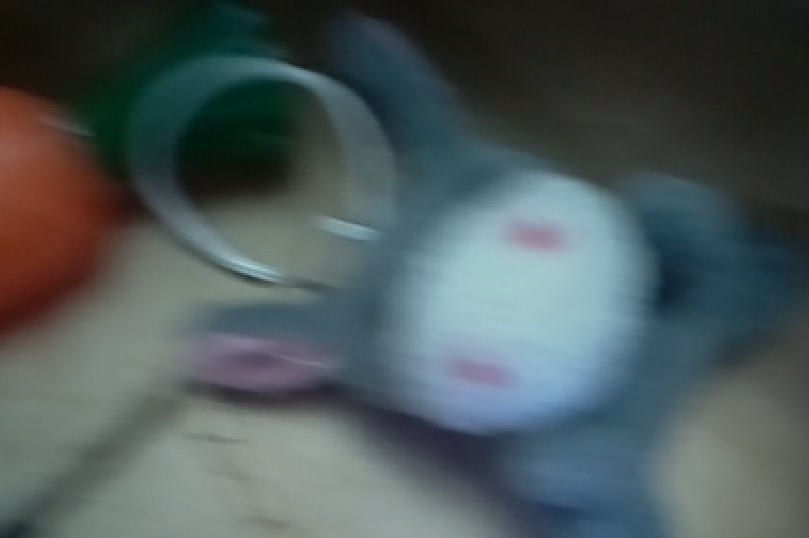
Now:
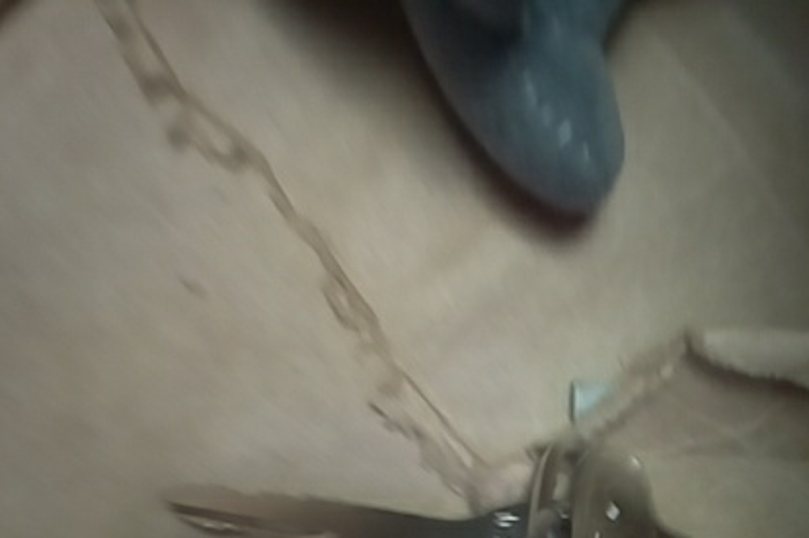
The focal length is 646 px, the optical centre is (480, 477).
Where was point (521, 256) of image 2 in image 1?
out of view
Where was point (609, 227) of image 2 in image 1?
out of view
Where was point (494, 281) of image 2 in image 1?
out of view
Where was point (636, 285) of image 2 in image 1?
out of view
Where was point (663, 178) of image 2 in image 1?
out of view
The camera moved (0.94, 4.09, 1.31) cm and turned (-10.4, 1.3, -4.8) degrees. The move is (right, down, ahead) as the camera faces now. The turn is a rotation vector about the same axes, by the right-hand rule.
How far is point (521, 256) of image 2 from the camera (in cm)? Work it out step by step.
In image 1: out of view, so can't triangulate
Estimated depth: about 9.8 cm
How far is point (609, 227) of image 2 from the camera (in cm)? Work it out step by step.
In image 1: out of view, so can't triangulate
Estimated depth: about 9.9 cm
